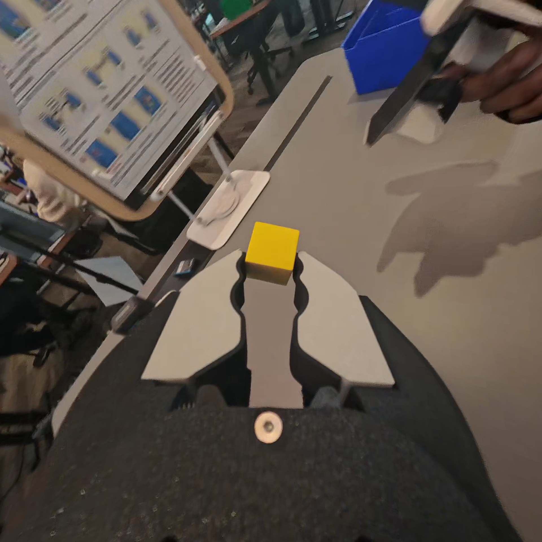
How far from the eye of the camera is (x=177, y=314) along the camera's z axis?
82 millimetres

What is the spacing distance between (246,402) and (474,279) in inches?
12.54

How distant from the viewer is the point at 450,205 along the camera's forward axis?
303 mm

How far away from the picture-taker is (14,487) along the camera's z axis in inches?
63.87

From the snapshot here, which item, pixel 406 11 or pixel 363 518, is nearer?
pixel 363 518

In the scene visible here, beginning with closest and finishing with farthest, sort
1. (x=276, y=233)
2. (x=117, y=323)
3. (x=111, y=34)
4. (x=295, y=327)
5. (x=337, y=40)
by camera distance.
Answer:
(x=295, y=327) → (x=276, y=233) → (x=111, y=34) → (x=117, y=323) → (x=337, y=40)

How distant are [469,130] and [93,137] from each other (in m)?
0.561

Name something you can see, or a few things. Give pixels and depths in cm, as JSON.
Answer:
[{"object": "counter", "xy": [439, 337], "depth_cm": 24.3}, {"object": "yellow cube", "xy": [272, 253], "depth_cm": 11.9}]

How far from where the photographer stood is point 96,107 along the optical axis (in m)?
0.331

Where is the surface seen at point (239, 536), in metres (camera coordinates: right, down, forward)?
(-0.005, 0.042, 0.036)

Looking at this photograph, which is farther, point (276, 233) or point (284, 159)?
point (284, 159)

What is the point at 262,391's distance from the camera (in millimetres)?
310

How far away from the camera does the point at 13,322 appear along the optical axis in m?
1.703

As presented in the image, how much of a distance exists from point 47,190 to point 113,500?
4.208 ft

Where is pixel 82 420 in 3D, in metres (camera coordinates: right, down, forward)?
(-0.044, 0.035, 0.053)

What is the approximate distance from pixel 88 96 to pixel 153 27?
6.07 inches

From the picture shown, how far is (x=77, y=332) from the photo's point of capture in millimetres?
2142

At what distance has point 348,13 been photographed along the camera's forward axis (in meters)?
2.467
